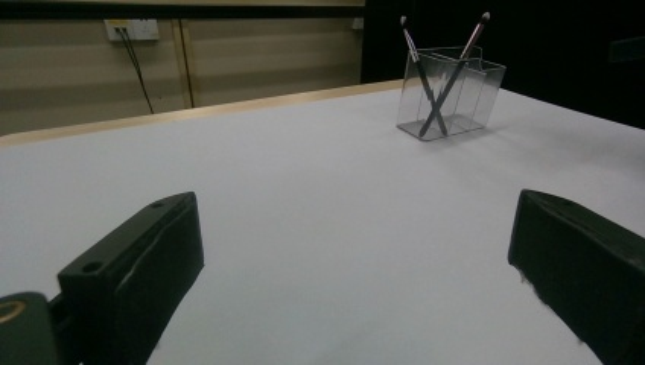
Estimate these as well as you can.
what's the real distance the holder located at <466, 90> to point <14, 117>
approx 56.7 inches
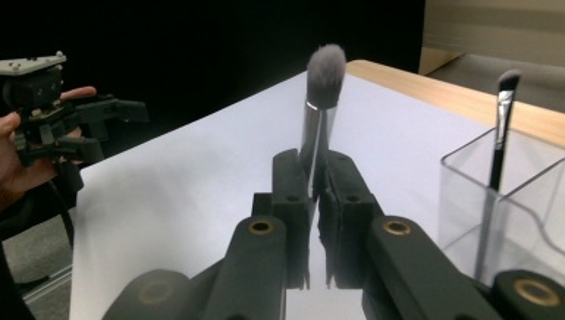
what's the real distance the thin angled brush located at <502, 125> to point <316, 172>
approx 7.4 inches
